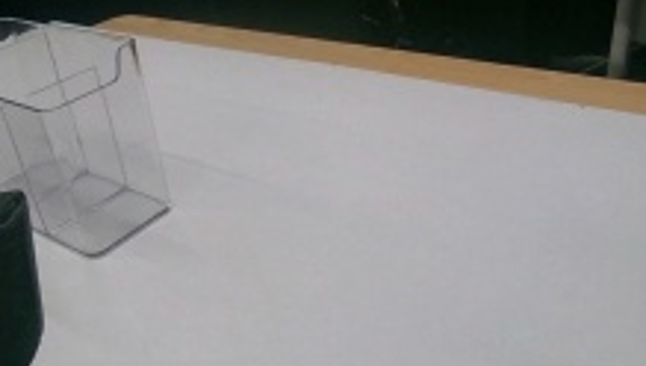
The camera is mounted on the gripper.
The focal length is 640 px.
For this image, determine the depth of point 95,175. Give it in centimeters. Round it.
~32 centimeters.

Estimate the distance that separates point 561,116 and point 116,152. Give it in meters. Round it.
~0.29 meters.

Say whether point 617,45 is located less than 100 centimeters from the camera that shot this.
Nope.

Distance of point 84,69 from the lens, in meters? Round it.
~0.35 meters.

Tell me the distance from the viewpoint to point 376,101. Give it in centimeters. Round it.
~48 centimeters.

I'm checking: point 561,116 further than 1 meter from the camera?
Nope.

